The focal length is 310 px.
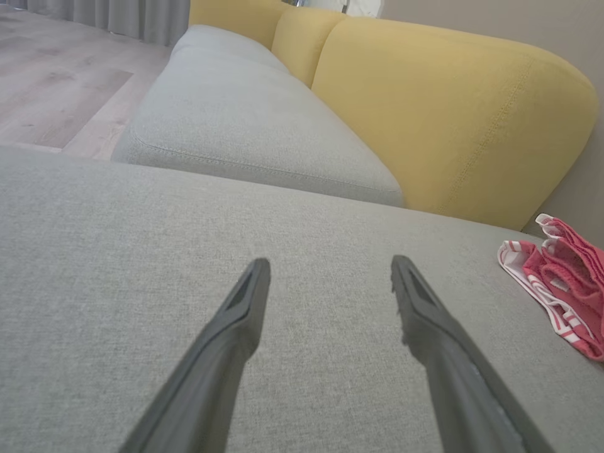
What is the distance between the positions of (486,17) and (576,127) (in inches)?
23.80

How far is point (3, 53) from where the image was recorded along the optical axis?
1655 millimetres

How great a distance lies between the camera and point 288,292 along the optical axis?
0.230 metres

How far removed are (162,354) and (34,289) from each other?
8.5 cm

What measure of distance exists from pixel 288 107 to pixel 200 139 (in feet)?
1.110

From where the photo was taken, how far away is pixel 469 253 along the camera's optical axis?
37.0 centimetres

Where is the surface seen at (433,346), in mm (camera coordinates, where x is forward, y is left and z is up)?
(71, -32, -29)

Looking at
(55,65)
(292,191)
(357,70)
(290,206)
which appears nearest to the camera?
(290,206)

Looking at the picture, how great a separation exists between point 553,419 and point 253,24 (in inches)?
110.85

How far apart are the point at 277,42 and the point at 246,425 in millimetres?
2561

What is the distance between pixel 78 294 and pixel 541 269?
0.421 m

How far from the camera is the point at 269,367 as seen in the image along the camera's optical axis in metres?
0.177

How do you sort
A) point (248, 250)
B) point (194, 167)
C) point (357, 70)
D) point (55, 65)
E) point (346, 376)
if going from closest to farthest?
point (346, 376) → point (248, 250) → point (194, 167) → point (357, 70) → point (55, 65)

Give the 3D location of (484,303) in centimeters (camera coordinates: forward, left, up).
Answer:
(28.3, -17.9, -7.6)

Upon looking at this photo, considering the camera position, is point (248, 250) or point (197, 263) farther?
point (248, 250)

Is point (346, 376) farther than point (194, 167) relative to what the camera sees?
No

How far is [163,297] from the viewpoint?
19.8 cm

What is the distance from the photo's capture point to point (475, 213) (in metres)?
0.640

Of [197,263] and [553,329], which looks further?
[553,329]

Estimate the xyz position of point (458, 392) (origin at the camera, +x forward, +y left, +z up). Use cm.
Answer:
(5.7, -3.1, -3.3)

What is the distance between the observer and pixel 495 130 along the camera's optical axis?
55.4 cm

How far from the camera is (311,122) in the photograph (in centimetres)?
74.2

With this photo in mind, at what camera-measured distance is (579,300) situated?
0.924 ft
